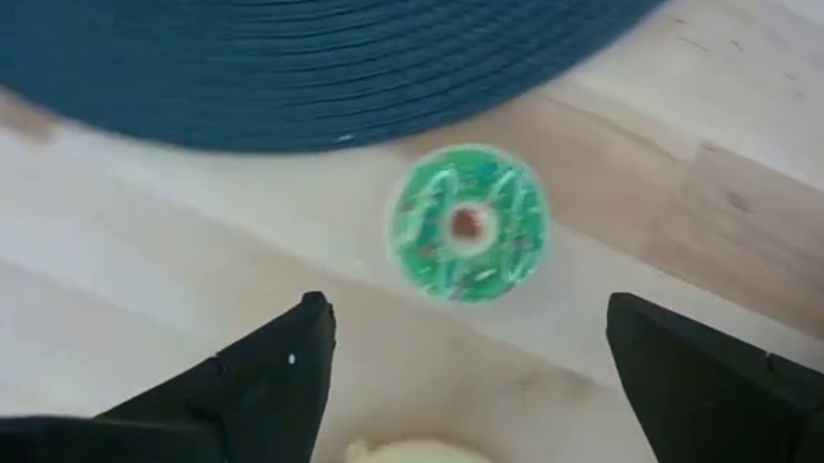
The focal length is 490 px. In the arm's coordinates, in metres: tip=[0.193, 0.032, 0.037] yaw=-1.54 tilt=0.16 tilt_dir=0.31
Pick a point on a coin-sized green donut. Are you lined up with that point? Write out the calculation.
Coin-sized green donut: at (469, 225)
Going straight down, the gripper lands at: (470, 273)
Offset right in the image ≈ 0.000 m
Offset up in the image ≈ 0.014 m
Image right, in the arm's axes = (cos(yaw), sin(yaw)) = (cos(-1.54), sin(-1.54)) = (0.031, -1.000)
Image up, in the arm's axes = (-sin(yaw), cos(yaw)) = (1.000, 0.031)
Move = offset right × image right + offset up × image up = 0.000 × (0.031, -1.000) + 0.014 × (1.000, 0.031) = (0.014, 0.000) m
New position = tip + move = (0.193, 0.032) + (0.014, 0.000) = (0.207, 0.032) m
Length of the move = √(0.014² + 0.000²) = 0.014 m
Lined up (within 0.02 m)? 0.014 < 0.02, so yes
